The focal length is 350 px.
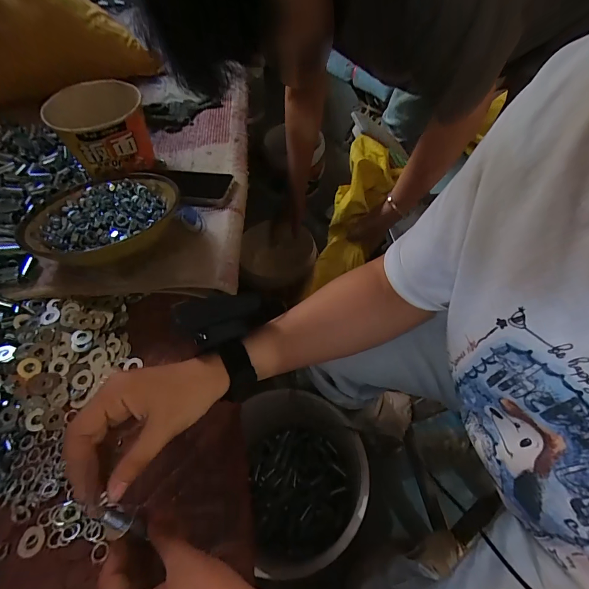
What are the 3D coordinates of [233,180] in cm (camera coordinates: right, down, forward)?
(-10.2, -19.1, 59.0)

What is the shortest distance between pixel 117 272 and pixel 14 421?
0.610 ft

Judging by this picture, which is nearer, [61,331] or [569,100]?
[569,100]

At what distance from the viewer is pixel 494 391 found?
284 mm

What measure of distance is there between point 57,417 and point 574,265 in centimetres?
46.1

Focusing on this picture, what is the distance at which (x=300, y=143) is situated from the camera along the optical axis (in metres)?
0.867

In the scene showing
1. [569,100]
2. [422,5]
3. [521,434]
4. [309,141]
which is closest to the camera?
[569,100]

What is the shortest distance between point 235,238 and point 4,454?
13.45 inches

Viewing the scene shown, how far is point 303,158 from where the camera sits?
0.937m

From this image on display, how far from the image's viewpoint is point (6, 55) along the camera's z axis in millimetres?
763

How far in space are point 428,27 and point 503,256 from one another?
31.5cm

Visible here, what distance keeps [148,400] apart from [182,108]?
692mm

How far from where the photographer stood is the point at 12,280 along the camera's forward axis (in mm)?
447

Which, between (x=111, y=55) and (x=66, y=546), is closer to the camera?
(x=66, y=546)

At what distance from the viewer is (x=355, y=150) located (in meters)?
0.645

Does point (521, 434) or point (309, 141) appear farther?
point (309, 141)

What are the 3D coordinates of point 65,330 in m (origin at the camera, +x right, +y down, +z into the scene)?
(-0.265, 0.041, 0.413)

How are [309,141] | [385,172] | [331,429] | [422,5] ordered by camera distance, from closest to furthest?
1. [422,5]
2. [385,172]
3. [331,429]
4. [309,141]

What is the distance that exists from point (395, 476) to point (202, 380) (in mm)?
651

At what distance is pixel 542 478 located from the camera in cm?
24.6

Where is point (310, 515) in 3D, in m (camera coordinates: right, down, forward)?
(0.031, 0.422, 0.679)

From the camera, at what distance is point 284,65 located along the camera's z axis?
0.574 meters

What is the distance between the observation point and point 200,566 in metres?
0.231
